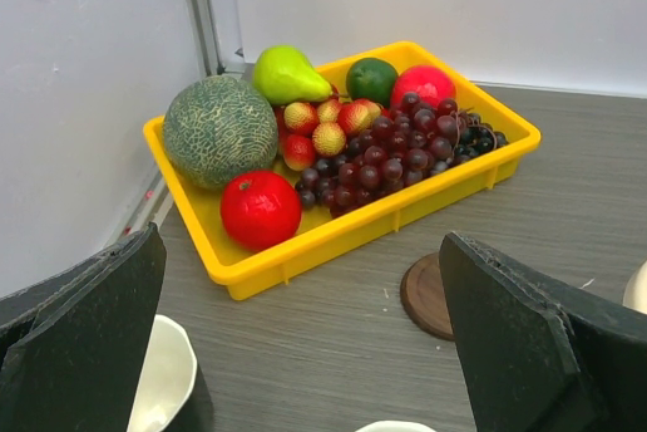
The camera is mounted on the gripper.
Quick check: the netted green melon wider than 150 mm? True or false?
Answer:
false
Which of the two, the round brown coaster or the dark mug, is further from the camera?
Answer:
the round brown coaster
